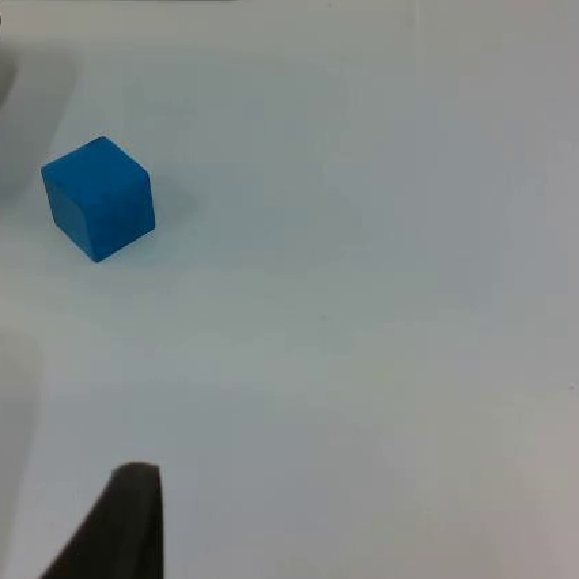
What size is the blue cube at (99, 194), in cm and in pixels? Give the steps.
Actual size ≈ 6.8 cm
Edge pixels: (76, 148), (126, 245)
Size in the image = √((126 - 76)² + (245 - 148)²) = 109 px
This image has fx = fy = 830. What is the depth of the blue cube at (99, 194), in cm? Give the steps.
Depth = focal length · actual size / size in the image = 830 · 6.8 / 109 = 51.8 cm
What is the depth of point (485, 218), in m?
0.532
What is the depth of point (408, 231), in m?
0.529
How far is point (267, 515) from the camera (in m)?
0.409
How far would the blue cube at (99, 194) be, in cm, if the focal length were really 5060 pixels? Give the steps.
Depth = focal length · actual size / size in the image = 5060 · 6.8 / 109 = 315.7 cm
